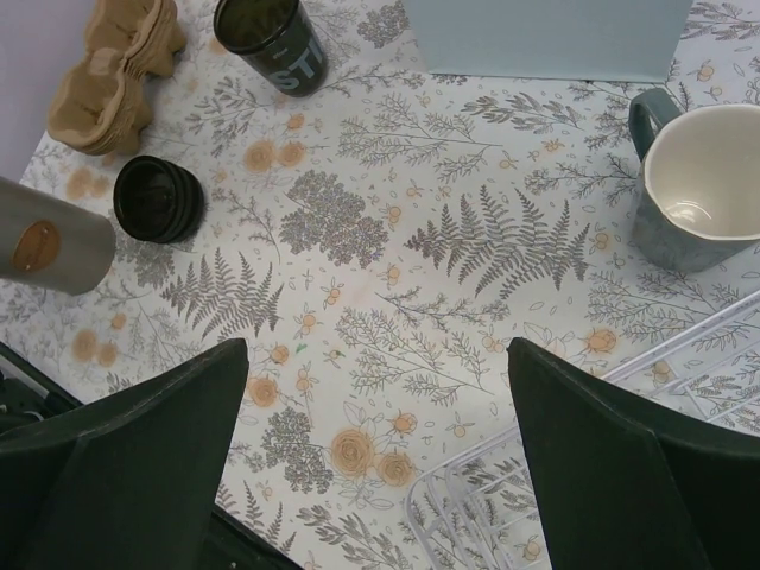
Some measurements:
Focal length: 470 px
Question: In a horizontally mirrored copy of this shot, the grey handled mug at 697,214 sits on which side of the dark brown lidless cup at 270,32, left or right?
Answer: Left.

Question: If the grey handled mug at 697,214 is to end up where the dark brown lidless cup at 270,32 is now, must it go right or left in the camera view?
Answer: Left.

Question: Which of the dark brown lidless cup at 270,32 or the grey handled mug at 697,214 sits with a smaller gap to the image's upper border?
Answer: The dark brown lidless cup.

